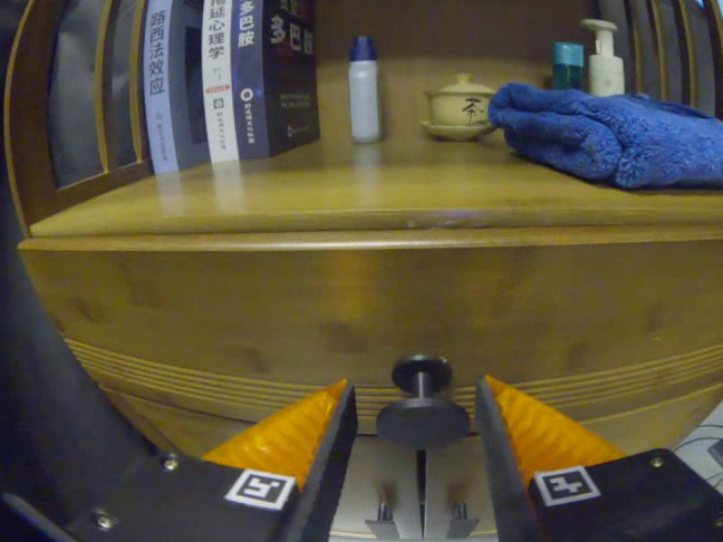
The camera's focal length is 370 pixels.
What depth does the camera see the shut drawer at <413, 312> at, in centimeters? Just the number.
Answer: 14.4
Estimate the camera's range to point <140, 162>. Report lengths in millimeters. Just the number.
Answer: 303
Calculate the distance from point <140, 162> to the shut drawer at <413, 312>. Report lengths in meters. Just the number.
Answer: 0.324
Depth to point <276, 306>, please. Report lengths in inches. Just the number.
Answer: 6.0
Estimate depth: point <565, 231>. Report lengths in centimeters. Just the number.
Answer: 13.0
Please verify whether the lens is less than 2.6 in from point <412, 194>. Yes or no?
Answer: no
